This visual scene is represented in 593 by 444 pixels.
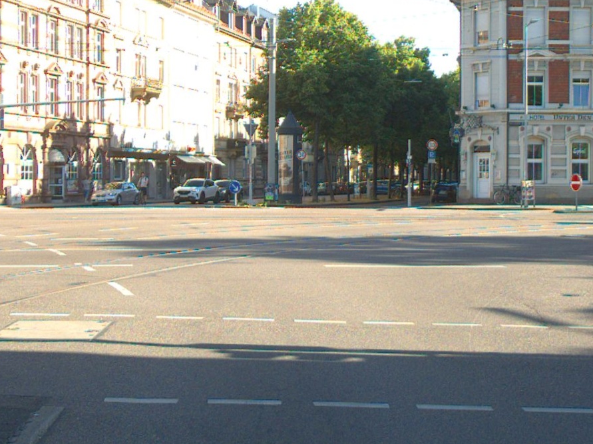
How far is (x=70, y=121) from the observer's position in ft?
231

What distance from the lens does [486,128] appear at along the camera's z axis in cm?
5844

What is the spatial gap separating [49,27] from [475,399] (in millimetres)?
63989

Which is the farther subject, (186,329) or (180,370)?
(186,329)

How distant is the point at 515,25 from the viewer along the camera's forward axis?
5770cm

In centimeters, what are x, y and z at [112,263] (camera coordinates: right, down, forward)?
(-288, 61, 1682)

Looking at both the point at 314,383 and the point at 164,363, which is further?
the point at 164,363

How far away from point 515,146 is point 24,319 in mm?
49799

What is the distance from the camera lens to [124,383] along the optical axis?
24.8 feet

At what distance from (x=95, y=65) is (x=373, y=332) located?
6578cm

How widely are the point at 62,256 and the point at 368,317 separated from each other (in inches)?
326

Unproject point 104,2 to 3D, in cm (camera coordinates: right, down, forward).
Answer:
(-1351, -1465, 7468)

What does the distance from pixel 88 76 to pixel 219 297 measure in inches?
2470

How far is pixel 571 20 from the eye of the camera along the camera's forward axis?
57.7 m

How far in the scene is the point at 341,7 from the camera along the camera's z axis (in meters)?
69.3

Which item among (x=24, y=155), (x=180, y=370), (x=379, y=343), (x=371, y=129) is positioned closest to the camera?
(x=180, y=370)

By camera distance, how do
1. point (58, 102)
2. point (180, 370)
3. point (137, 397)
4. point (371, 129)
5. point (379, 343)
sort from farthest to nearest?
point (371, 129)
point (58, 102)
point (379, 343)
point (180, 370)
point (137, 397)

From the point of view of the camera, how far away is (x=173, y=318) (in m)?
10.7

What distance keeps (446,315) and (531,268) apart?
18.9 ft

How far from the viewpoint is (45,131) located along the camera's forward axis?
6660cm

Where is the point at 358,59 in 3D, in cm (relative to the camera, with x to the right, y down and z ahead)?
(398, -1005, 6924)

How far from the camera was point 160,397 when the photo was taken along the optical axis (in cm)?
730

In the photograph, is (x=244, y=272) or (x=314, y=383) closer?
(x=314, y=383)
